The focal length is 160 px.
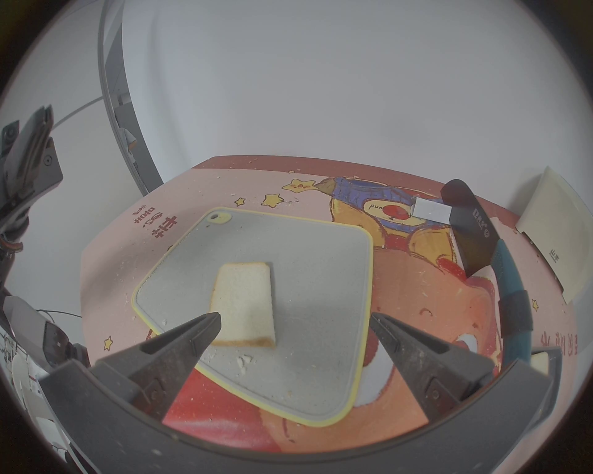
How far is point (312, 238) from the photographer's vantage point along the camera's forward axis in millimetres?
190

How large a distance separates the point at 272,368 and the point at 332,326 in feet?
0.184

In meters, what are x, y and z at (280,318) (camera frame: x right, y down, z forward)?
(-0.013, 0.068, 0.125)

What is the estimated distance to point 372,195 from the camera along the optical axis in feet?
0.835

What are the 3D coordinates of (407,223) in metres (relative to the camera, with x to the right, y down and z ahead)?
(0.156, -0.019, 0.197)

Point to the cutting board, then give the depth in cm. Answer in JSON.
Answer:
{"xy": [320, 259], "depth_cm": 16.7}

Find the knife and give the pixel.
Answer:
(476,234)

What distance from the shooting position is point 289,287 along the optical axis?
146 mm

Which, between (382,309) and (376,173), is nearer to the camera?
(382,309)

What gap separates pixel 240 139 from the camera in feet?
1.572

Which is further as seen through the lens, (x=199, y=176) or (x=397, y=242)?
(x=199, y=176)

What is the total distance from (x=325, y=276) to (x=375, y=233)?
0.093 metres

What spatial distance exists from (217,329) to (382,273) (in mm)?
153

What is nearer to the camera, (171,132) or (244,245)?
(244,245)

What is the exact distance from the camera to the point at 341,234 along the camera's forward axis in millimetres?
190

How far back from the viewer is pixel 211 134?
1.691ft

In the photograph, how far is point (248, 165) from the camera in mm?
423

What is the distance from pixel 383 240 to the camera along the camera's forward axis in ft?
0.593

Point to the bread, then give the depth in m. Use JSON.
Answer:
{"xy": [243, 301], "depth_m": 0.129}

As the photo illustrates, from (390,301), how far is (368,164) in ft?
1.121
